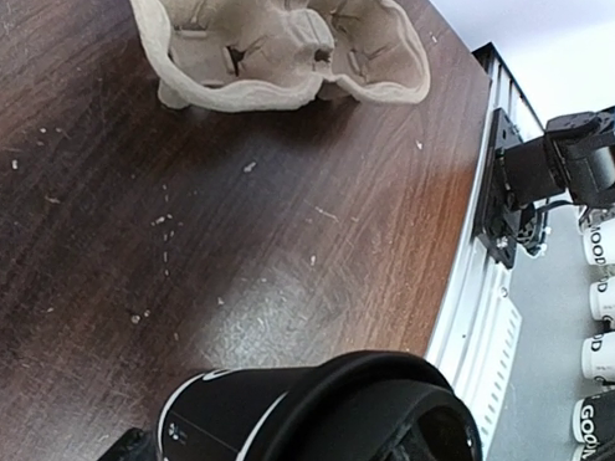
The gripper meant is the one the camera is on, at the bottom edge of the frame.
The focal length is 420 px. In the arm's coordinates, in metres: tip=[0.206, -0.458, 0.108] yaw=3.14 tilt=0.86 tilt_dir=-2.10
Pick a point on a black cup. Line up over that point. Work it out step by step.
Black cup: at (268, 444)
Going straight down, the gripper lands at: (266, 452)
Gap right in the image ≈ -0.006 m
Gap up in the image ≈ 0.004 m
Image right, in the arm's axes = (cos(yaw), sin(yaw)) = (cos(3.14), sin(3.14)) = (-1.000, 0.002)
Image up, in the arm's axes = (-sin(yaw), cos(yaw)) = (-0.002, -1.000)
Move = gap right · image right + gap up · image up = -0.006 · (-1.000, 0.002) + 0.004 · (-0.002, -1.000) = (0.006, -0.004) m
Target = tip + move = (0.206, -0.458) + (0.006, -0.004) = (0.212, -0.462) m
Length of the move = √(0.006² + (-0.004)²) = 0.007 m
Already lined up (within 0.02 m)? 0.007 < 0.02, so yes
